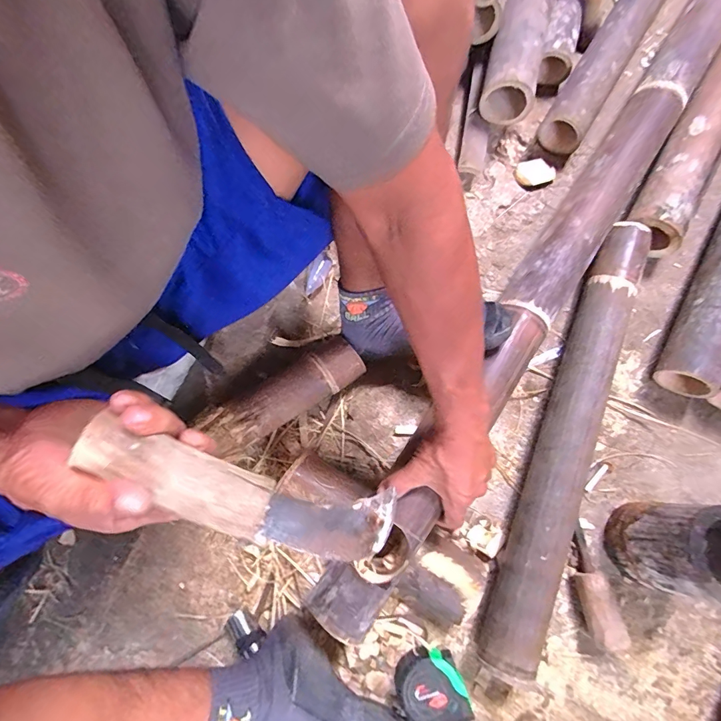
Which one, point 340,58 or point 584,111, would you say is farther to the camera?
point 584,111

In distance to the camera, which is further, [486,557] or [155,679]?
[486,557]

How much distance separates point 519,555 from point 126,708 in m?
0.42

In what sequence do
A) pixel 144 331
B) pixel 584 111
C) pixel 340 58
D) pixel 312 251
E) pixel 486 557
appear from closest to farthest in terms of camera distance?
pixel 340 58, pixel 144 331, pixel 312 251, pixel 486 557, pixel 584 111

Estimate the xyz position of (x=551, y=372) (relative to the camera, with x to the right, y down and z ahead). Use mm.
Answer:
(278, 17, 610)

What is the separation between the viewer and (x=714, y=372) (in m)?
0.52

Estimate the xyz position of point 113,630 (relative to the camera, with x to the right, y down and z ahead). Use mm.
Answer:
(-318, 347, 538)

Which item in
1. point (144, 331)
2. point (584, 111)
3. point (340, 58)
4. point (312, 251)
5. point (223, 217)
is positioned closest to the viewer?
point (340, 58)

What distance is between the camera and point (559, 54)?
70.9 centimetres

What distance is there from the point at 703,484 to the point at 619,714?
30.7 cm

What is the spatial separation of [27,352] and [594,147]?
2.602ft

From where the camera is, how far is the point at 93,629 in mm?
536

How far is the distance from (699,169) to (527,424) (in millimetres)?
446

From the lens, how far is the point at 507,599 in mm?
495

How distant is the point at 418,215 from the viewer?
11.30 inches

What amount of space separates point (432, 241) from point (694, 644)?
614mm

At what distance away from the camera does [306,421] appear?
619 millimetres

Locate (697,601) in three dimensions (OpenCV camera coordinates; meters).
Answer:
(0.424, 0.303, 0.526)

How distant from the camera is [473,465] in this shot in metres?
0.43

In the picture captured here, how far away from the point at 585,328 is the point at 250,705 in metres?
0.59

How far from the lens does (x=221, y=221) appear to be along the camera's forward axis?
1.226 ft

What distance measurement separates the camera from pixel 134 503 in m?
0.24

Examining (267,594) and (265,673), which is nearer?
(265,673)
